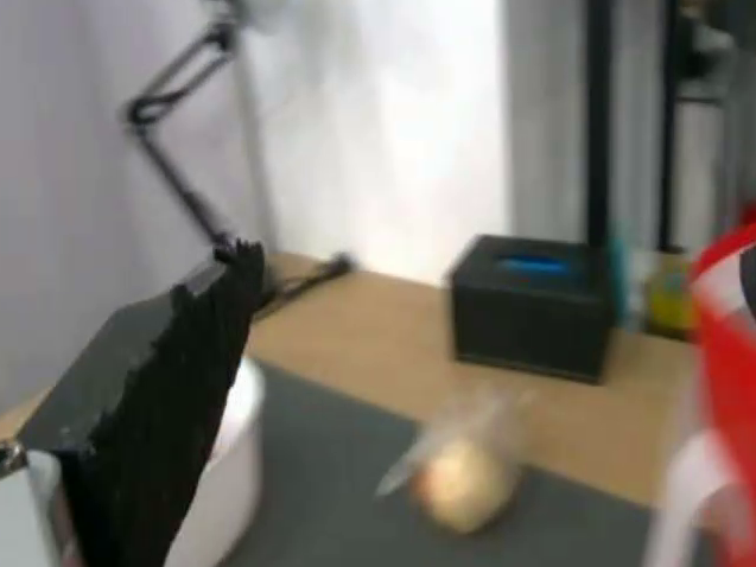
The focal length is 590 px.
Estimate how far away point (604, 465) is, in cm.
61.5
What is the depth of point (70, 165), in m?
1.208
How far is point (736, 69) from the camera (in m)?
2.066
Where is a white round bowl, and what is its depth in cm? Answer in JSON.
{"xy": [227, 496], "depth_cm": 52.2}
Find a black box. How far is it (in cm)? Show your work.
Position in the image: (532, 300)
Edges: (450, 290), (614, 318)
Size in the image = sqrt((614 - 450)^2 + (318 - 290)^2) = 166 px
True size: about 20.4 cm
Distance from the camera = focal length * true size / size in the image = 590 * 20.4 / 166 = 72.5 cm
